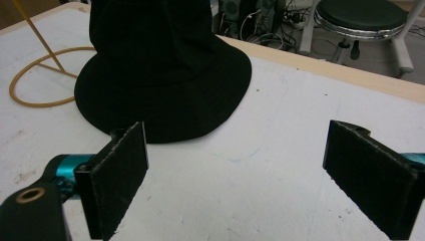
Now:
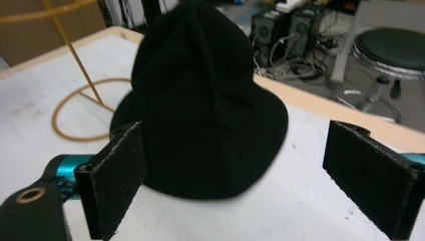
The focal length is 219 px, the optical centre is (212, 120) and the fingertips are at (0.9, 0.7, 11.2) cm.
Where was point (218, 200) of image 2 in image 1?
[187, 140]
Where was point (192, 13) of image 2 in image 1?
out of view
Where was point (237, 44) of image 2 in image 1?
out of view
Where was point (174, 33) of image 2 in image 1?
out of view
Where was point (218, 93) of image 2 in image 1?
[177, 36]
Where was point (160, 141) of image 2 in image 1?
[126, 91]
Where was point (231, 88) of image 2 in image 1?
[190, 33]
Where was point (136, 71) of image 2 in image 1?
[93, 23]
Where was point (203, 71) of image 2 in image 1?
[160, 13]
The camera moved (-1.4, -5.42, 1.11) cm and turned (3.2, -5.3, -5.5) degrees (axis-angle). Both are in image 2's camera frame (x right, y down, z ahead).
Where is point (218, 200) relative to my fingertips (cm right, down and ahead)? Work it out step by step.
In image 1: (187, 140)
Lens distortion: small
With the camera's turn undone = (187, 140) rotated by (-3.2, 5.3, 5.5) degrees = (205, 151)
Parallax in y = 151 - 200 = -49 px
Pixels from centre = 151 - 120 = 31 px
Depth = (focal length × move down - pixels from centre × move ahead) / parallax = (219 × (-5.42) - 31 × 1.11) / (-49) = (-1186.98 - 34.41) / (-49) = -1221.39 / (-49) = 24.9 cm
Right of the camera = (x - centre x) × depth / focal length = (218 - 212) × 24.9 / 219 = 0.7 cm
Down from the camera = (y - centre y) × depth / focal length = (200 - 120) × 24.9 / 219 = 9.1 cm
From the fingertips = (right, down, depth) - fingertips = (0.7, 9.1, 24.9) - (0.9, 0.7, 11.2) = (-0.2, 8.4, 13.7) cm
Is that point where the fingertips would close? no
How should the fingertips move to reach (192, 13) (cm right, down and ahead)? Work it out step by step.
In image 1: out of view, so can't triangulate
Estimated depth ≈ 21.8 cm
Right of the camera = (x - centre x) × depth / focal length = (192 - 212) × 21.8 / 219 = -2.0 cm
Down from the camera = (y - centre y) × depth / focal length = (13 - 120) × 21.8 / 219 = -10.7 cm
From the fingertips = (right, down, depth) - fingertips = (-2.0, -10.7, 21.8) - (0.9, 0.7, 11.2) = (-2.9, -11.4, 10.6) cm
Is that point where the fingertips would close? no
